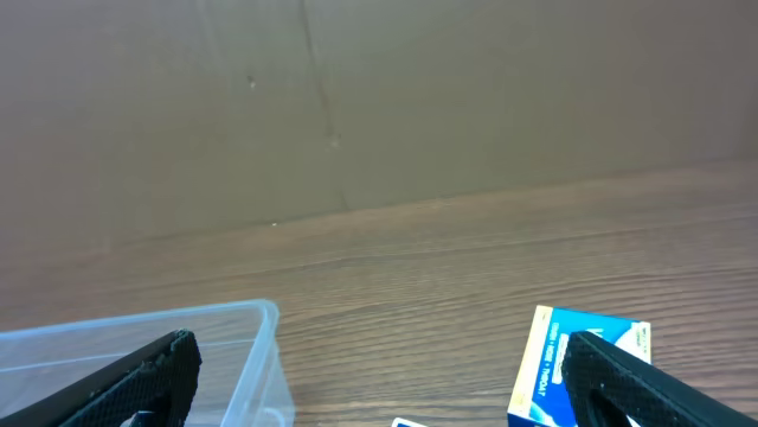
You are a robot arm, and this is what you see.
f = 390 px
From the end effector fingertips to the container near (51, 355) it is thirty-five centimetres.
